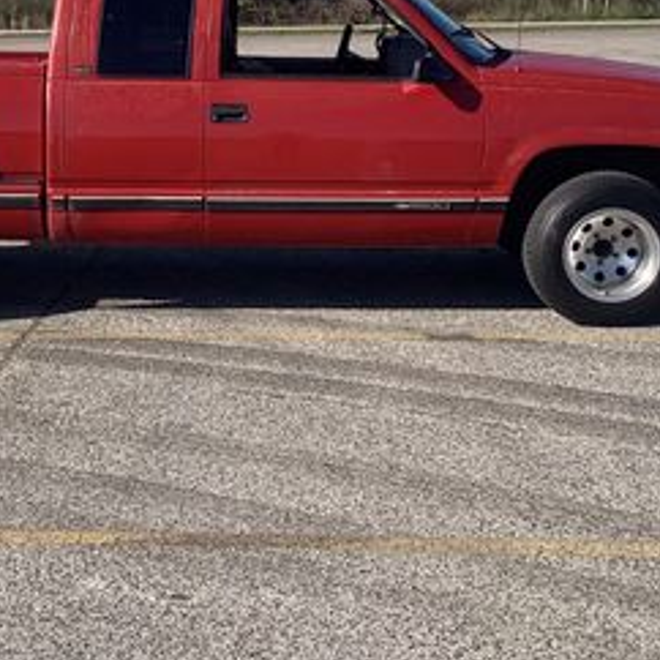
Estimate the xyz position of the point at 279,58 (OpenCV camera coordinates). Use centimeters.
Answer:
(-27, -144, 723)

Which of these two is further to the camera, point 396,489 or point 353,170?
point 353,170

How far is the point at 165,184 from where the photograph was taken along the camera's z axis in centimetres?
694

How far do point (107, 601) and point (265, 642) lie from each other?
1.65 feet

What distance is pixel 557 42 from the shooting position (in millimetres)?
36107

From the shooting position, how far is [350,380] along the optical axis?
6205 mm

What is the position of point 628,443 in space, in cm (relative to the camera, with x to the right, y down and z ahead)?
(114, 43, 549)

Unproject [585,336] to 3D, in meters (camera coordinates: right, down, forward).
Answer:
(1.27, 0.03, 7.12)

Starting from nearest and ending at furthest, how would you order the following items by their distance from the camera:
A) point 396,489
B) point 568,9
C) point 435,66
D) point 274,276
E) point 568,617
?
point 568,617, point 396,489, point 435,66, point 274,276, point 568,9

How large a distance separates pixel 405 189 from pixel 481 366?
3.51ft

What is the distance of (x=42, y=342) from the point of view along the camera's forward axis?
677 centimetres

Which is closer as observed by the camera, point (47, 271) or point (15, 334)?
point (15, 334)

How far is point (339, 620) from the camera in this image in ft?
12.8

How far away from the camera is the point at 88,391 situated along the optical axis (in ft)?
19.5

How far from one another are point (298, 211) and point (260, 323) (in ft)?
2.08

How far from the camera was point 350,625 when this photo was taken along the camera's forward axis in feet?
12.7

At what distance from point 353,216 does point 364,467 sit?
2.21m

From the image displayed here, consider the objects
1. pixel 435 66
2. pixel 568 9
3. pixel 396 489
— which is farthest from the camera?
pixel 568 9

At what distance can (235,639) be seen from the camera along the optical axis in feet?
12.3

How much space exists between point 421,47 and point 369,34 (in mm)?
329

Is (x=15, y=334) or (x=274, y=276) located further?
(x=274, y=276)

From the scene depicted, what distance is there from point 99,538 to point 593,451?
6.56 ft

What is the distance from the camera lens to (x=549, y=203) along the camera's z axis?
281 inches
